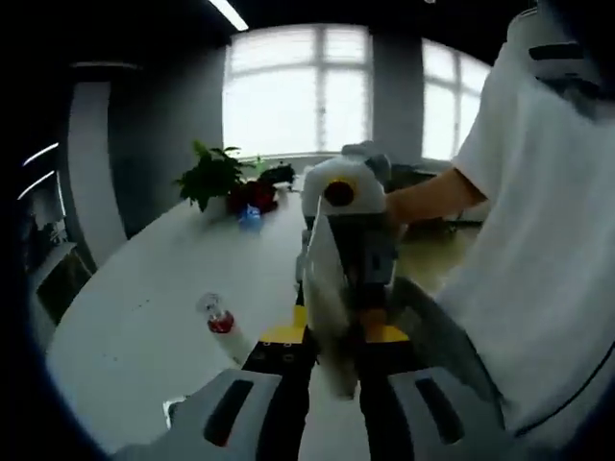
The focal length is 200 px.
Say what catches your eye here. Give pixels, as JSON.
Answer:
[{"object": "white tube", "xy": [332, 288]}]

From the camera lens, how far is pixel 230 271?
1.841 feet

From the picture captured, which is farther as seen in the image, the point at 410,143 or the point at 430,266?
the point at 410,143

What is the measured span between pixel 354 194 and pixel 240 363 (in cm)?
34.5

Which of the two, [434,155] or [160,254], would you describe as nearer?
[160,254]

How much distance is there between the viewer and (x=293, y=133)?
2036mm

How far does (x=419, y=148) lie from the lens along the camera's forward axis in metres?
2.04

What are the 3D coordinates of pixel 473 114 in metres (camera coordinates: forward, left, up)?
(1.765, -1.896, 1.581)

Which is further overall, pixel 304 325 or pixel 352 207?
pixel 352 207

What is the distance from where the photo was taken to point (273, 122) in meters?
1.95

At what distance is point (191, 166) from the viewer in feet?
6.53

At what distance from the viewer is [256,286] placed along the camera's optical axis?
1.670 feet

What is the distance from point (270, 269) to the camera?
575mm

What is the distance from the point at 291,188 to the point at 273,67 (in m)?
1.63

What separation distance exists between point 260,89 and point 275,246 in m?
2.06

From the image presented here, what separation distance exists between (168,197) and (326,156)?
2.16m

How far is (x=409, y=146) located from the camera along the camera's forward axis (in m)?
2.03

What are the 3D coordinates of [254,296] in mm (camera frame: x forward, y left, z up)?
(477, 185, -151)
